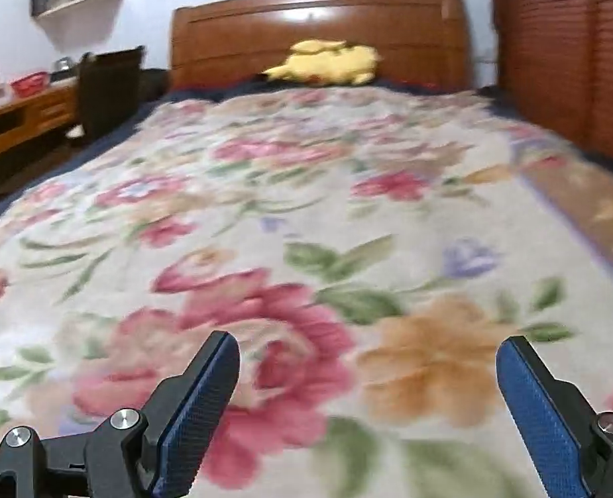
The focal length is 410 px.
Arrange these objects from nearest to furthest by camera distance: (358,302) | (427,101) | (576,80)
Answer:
(358,302) < (576,80) < (427,101)

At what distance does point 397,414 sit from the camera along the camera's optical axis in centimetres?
27.8

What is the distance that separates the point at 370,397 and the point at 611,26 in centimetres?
92.6

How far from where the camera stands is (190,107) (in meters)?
1.60

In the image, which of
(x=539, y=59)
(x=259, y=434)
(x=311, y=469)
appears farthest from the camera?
(x=539, y=59)

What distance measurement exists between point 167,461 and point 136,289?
448mm

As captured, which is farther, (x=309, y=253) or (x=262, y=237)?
(x=262, y=237)

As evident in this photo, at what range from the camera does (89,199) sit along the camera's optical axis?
0.81 metres

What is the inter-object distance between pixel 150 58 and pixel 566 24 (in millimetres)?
1984

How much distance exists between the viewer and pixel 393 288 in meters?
0.42

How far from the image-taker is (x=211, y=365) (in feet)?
0.33

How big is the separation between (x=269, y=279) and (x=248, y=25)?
67.46 inches

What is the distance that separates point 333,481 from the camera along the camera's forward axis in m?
0.23

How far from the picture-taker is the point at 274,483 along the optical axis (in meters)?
0.24

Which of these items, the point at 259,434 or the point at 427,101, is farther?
the point at 427,101

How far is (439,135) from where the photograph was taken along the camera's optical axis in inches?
37.34

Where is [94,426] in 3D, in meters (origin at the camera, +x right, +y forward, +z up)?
(-0.180, 0.283, -0.145)

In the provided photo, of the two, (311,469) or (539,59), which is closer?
(311,469)

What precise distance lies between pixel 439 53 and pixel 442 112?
66.0 centimetres

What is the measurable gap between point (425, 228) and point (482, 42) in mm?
1687

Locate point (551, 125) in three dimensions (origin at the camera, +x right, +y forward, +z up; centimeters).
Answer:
(73.3, 103.4, 37.4)

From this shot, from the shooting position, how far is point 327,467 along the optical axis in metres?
0.25

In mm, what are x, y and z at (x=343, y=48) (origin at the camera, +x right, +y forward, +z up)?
(140, 1617, 866)
